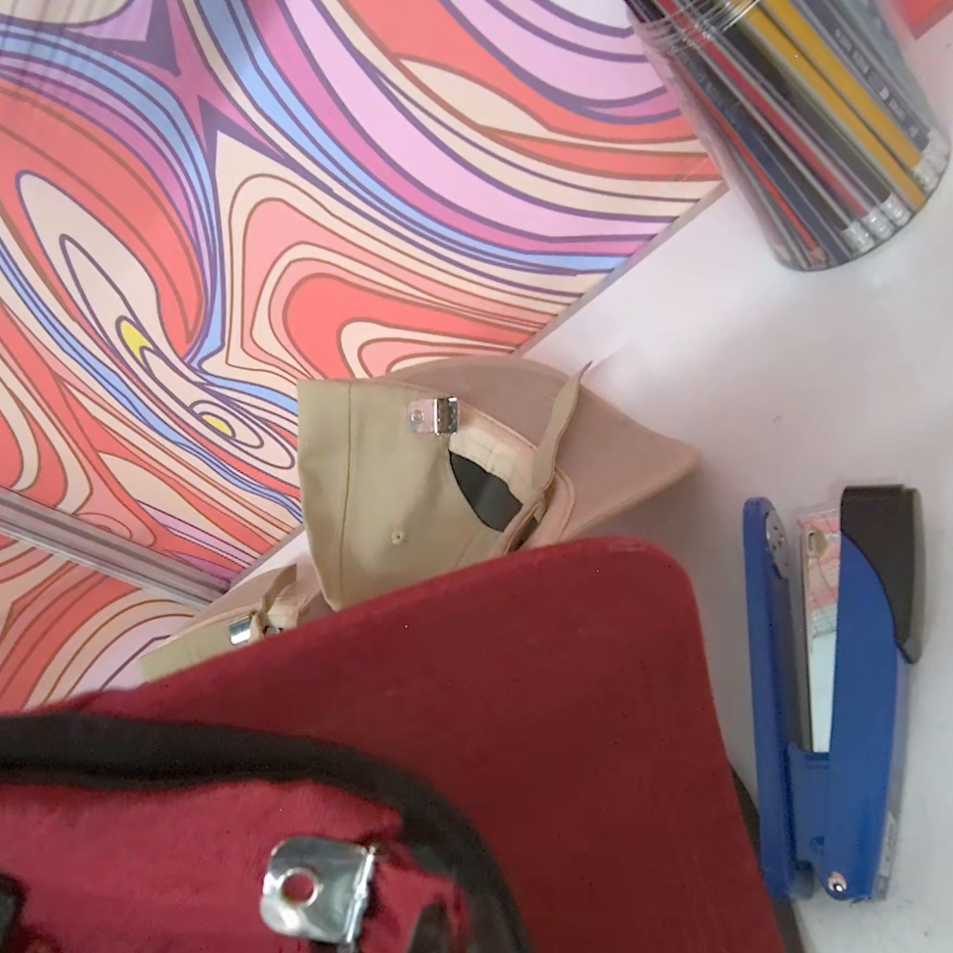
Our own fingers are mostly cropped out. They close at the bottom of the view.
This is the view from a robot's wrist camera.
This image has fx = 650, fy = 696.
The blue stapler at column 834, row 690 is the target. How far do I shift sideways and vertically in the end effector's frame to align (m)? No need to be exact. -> Right 0.14 metres and down 0.06 metres.
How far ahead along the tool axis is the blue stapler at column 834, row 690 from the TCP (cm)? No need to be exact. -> Around 14 centimetres.
